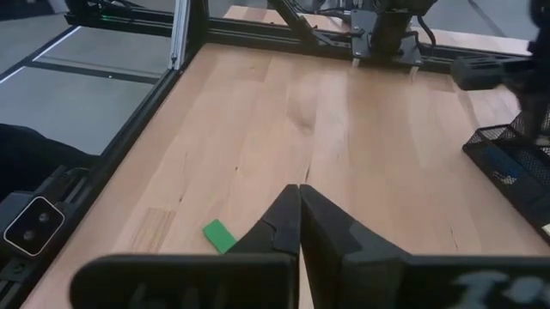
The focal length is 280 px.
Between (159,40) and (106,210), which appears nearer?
(106,210)

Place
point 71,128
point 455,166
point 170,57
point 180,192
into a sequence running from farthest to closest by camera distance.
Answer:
1. point 71,128
2. point 170,57
3. point 455,166
4. point 180,192

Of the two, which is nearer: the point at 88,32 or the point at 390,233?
the point at 390,233

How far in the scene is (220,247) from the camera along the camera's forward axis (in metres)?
0.28

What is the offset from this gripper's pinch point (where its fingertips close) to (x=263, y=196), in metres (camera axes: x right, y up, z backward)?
(-0.023, -0.032, -0.214)

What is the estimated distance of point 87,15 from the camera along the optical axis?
548mm

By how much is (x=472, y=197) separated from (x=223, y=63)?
429mm

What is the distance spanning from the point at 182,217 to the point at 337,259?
0.27 meters

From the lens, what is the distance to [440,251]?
0.946 feet

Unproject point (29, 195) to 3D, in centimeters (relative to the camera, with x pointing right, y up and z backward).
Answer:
(-21.8, -3.9, -24.6)

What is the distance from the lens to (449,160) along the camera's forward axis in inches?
14.60

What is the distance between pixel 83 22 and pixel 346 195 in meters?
0.61

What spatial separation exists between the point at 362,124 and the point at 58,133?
1.62m

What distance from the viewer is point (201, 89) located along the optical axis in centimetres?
45.1

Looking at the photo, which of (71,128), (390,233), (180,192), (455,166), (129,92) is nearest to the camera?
(390,233)

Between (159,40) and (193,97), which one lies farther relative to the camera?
(159,40)

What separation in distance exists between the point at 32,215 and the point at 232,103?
274 mm

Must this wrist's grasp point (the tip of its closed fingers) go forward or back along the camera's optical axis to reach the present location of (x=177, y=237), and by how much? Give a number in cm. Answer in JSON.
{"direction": "forward", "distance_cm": 17.7}

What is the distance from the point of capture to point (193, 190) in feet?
1.06

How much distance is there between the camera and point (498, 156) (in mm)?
352

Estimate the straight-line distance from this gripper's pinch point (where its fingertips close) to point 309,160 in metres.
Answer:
0.26

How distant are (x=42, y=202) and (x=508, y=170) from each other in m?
0.51

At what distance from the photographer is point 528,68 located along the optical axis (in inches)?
10.18

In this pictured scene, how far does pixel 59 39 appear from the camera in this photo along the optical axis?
6.787 feet

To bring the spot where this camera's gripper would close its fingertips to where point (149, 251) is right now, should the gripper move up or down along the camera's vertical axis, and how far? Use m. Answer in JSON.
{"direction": "down", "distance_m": 0.080}

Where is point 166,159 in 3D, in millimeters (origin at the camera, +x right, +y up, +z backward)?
(-137, -9, -353)

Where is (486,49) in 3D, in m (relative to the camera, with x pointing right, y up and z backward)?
(0.439, 0.212, -0.570)
